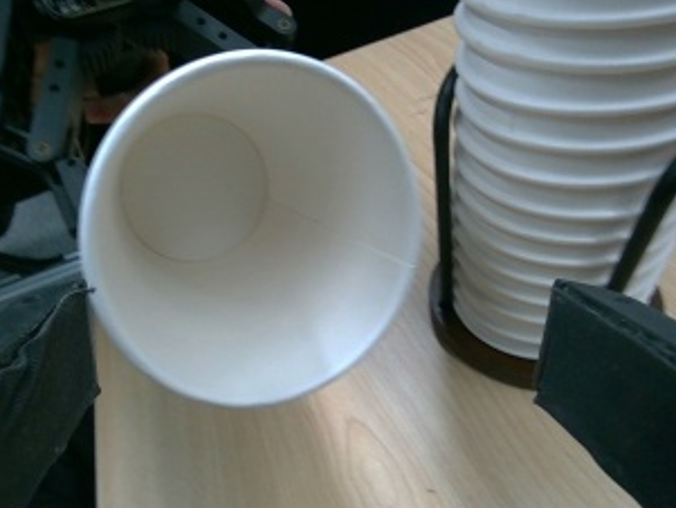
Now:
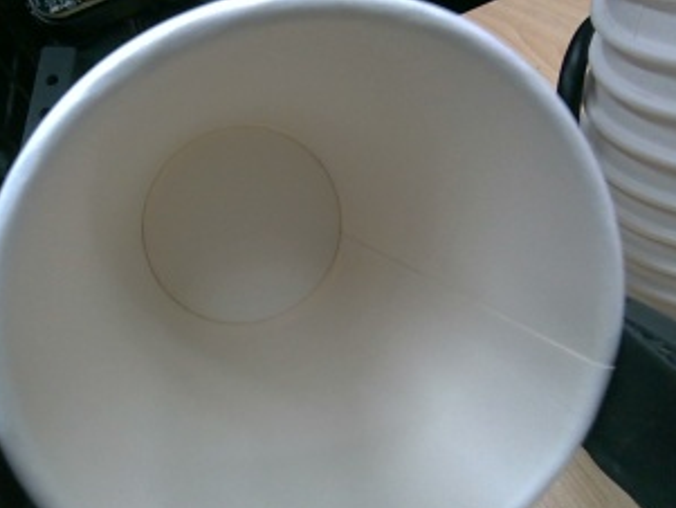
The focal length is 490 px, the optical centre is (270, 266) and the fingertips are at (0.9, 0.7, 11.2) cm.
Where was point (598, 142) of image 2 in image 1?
[462, 153]
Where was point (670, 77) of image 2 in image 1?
[499, 109]
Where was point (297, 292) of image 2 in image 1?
[235, 238]
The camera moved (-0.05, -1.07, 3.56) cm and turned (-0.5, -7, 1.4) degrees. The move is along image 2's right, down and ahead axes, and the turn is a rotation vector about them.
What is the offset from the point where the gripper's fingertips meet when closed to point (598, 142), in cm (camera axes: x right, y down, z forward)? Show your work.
Match in image 1: (462, 153)
Lens distortion: small
Without the rotation = (462, 153) rotated by (0.5, 7, -1.4) degrees = (532, 136)
Disparity in x = 532 - 598 = -66 px
Pixels from centre = 532 - 270 = 262 px
Depth = (focal length * move right - pixels from centre * move ahead) / disparity = (490 * (-0.05) - 262 * 3.56) / (-66) = (-24.5 - 932.72) / (-66) = -957.22 / (-66) = 14.5 cm
Right of the camera = (x - centre x) * depth / focal length = (598 - 270) * 14.5 / 490 = 9.7 cm
Down from the camera = (y - centre y) * depth / focal length = (142 - 266) * 14.5 / 490 = -3.7 cm
From the fingertips = (right, down, depth) - fingertips = (9.7, -3.7, 14.5) - (0.9, 0.7, 11.2) = (8.8, -4.4, 3.3) cm
Between the fingers? no
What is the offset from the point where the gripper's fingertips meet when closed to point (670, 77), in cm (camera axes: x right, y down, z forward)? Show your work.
Match in image 1: (499, 109)
Lens distortion: small
Without the rotation = (499, 109) rotated by (0.5, 7, -1.4) degrees = (573, 87)
Disparity in x = 573 - 670 = -97 px
Pixels from centre = 573 - 270 = 303 px
Depth = (focal length * move right - pixels from centre * move ahead) / disparity = (490 * (-0.05) - 303 * 3.56) / (-97) = (-24.5 - 1078.68) / (-97) = -1103.18 / (-97) = 11.4 cm
Right of the camera = (x - centre x) * depth / focal length = (670 - 270) * 11.4 / 490 = 9.3 cm
Down from the camera = (y - centre y) * depth / focal length = (77 - 266) * 11.4 / 490 = -4.4 cm
From the fingertips = (right, down, depth) - fingertips = (9.3, -4.4, 11.4) - (0.9, 0.7, 11.2) = (8.4, -5.1, 0.2) cm
Between the fingers? no
